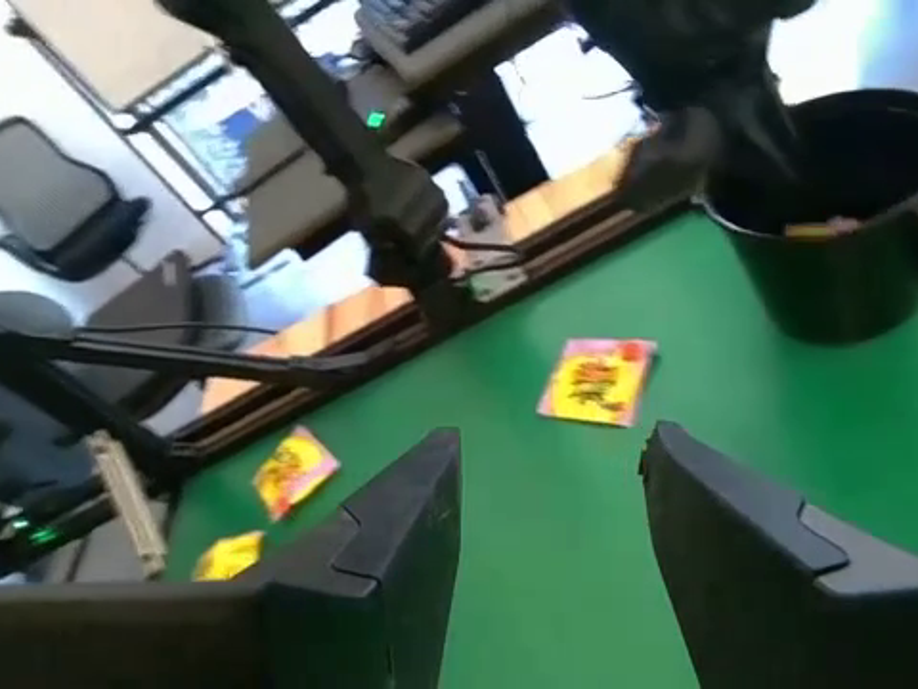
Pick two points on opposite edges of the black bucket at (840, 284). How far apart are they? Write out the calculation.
Real size ~ 15.6 cm
Opposite edges: (799, 105), (916, 305)
Size in pixels = sqrt((916 - 799)**2 + (305 - 105)**2) = 232 px
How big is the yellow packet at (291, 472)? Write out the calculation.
Real size ~ 7.4 cm
Opposite edges: (263, 499), (322, 444)
Size in pixels = sqrt((322 - 263)**2 + (499 - 444)**2) = 81 px
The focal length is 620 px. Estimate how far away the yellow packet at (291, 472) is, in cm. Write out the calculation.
Depth = focal length * real size / size in pixels = 620 * 7.4 / 81 = 56.6 cm
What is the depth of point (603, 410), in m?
0.481
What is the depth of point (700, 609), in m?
0.081
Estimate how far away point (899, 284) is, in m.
0.374
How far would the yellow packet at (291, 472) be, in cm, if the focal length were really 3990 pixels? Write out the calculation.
Depth = focal length * real size / size in pixels = 3990 * 7.4 / 81 = 364.5 cm
